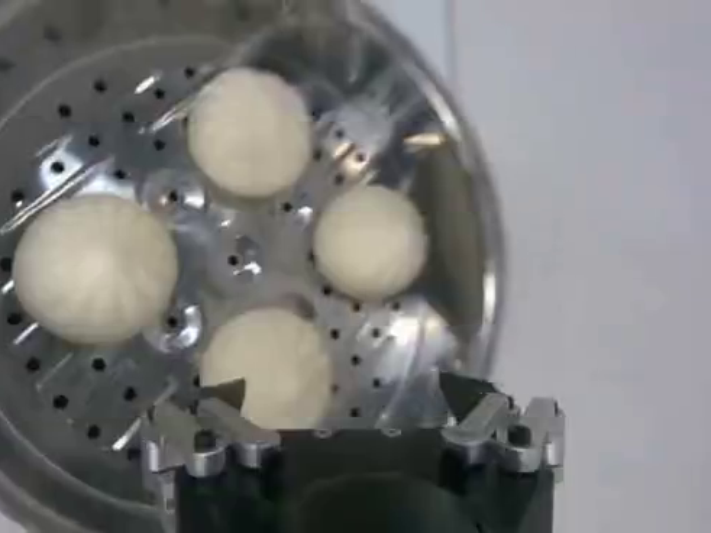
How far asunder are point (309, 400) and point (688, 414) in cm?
40.2

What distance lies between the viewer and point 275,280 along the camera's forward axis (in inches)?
11.54

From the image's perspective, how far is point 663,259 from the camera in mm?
483

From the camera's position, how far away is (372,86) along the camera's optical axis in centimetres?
30.9

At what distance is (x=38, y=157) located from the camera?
24.1cm

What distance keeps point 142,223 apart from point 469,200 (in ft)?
0.608

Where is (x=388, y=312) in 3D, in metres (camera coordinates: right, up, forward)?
(0.022, -0.031, 0.320)

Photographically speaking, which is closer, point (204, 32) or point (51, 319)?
point (51, 319)

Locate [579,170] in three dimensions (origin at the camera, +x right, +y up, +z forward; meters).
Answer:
(0.208, 0.089, 0.453)

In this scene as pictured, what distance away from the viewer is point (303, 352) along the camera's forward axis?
251mm

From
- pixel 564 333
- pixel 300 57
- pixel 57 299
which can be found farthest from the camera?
pixel 564 333

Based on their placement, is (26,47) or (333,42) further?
(333,42)

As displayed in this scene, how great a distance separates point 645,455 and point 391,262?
31.6 centimetres

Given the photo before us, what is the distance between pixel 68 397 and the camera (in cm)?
22.7

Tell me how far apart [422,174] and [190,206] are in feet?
0.491

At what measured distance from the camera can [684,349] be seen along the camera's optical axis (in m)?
0.472

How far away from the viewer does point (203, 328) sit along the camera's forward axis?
267 millimetres

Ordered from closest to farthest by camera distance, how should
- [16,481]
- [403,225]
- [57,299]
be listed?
1. [16,481]
2. [57,299]
3. [403,225]

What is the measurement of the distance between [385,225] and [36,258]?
183 mm

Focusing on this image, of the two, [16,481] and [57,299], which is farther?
[57,299]

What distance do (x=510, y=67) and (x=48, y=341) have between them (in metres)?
0.484

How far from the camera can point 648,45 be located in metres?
0.538

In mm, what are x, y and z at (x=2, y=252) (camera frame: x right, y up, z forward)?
(-179, 7, 225)
